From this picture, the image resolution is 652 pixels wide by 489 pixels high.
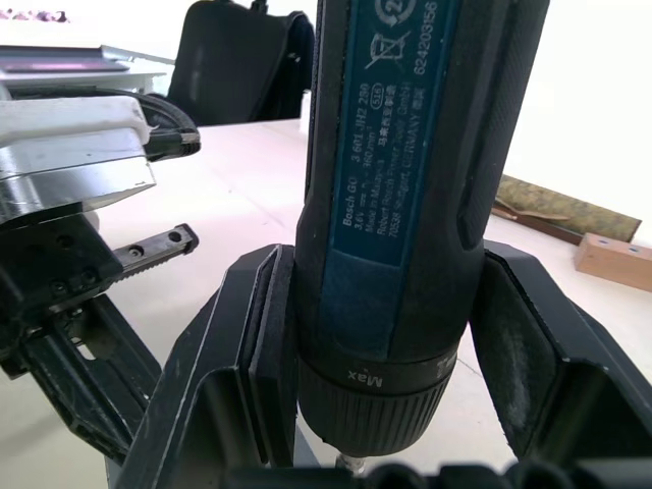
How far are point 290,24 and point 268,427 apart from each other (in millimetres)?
986

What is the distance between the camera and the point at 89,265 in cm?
12.2

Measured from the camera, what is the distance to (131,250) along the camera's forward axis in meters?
0.166

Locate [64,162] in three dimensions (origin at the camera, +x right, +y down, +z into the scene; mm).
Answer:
(-56, -17, 84)

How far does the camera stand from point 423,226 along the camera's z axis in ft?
0.208

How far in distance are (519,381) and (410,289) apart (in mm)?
23

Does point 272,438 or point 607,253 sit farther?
point 607,253

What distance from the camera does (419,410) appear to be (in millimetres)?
85

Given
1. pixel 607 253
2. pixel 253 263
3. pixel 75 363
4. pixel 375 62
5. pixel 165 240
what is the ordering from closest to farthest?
pixel 375 62 < pixel 253 263 < pixel 75 363 < pixel 165 240 < pixel 607 253

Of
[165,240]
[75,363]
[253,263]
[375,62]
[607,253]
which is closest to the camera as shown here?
[375,62]

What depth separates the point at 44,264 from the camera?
11.5 centimetres

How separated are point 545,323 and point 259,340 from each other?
0.044 meters

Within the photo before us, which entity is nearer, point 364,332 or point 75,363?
point 364,332

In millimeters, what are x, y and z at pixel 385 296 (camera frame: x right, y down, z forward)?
(10, 9, 69)

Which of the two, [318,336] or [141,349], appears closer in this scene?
[318,336]

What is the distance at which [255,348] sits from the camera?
0.061 m

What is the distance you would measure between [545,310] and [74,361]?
123mm

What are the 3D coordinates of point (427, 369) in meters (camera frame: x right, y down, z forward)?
(0.019, 0.025, 0.078)

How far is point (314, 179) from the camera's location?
6.8 cm

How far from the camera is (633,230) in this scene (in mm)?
448

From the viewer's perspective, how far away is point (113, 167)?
0.297ft

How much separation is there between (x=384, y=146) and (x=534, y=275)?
37 mm
